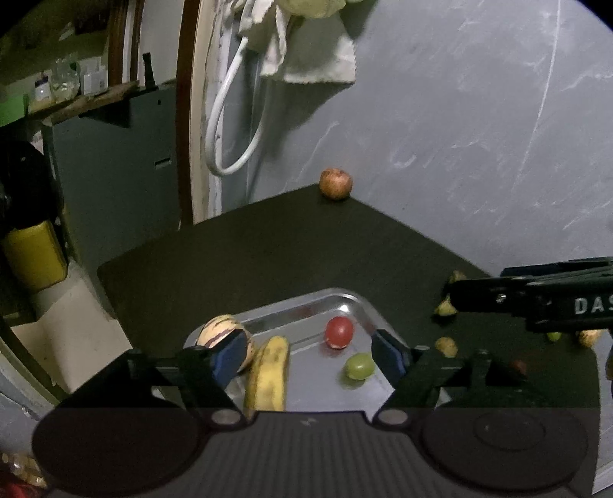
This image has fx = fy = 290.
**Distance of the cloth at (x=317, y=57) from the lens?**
42.8cm

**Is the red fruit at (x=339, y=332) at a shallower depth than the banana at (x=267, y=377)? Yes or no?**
No

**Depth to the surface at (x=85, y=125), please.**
58.4cm

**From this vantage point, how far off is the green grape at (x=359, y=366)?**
24.6cm

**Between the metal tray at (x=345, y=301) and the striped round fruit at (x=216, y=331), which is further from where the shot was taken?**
The metal tray

